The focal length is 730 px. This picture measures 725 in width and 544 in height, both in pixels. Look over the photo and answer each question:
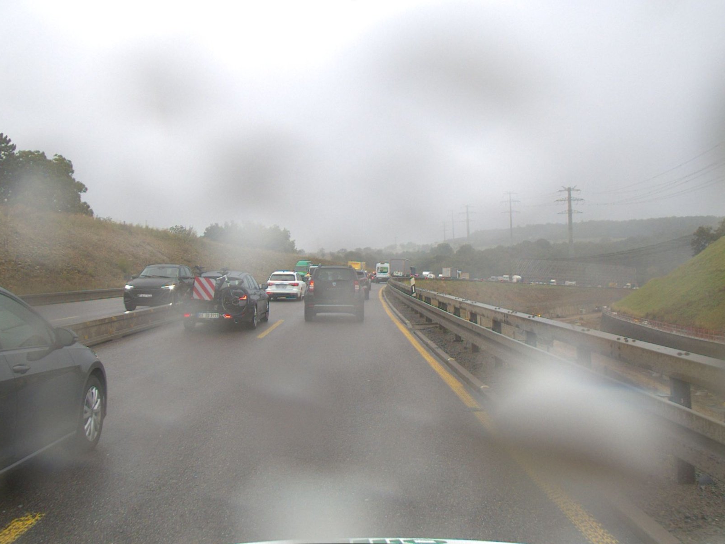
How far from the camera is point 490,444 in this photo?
654cm

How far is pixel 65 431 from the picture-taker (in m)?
5.45

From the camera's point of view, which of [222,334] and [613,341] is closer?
[613,341]

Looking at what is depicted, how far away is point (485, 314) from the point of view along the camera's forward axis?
37.7ft

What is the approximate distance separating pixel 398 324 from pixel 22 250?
3800 centimetres

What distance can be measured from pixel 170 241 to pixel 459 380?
8.76 m

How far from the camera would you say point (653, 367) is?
213 inches

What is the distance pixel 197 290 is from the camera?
16.9 m

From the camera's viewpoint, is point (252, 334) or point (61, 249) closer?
point (252, 334)

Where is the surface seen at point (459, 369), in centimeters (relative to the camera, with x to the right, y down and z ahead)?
(146, 140, 1107)

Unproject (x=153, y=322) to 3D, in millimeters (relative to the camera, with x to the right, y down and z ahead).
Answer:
(-5308, 1217, 18510)

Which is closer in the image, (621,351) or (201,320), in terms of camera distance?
(621,351)

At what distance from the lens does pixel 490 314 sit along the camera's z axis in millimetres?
11287

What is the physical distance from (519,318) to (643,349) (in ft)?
12.7

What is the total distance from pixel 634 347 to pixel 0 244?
49.5 meters

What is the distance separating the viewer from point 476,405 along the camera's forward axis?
27.9 feet

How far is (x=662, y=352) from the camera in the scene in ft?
17.3

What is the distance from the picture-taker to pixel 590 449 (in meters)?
6.13

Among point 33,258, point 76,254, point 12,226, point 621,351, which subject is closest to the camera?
point 621,351

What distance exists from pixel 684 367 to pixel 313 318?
654 inches

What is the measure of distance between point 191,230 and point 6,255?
35108 mm

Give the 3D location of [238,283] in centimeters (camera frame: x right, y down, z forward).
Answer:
(-288, 25, 1698)

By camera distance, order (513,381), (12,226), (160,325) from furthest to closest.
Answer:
1. (12,226)
2. (160,325)
3. (513,381)
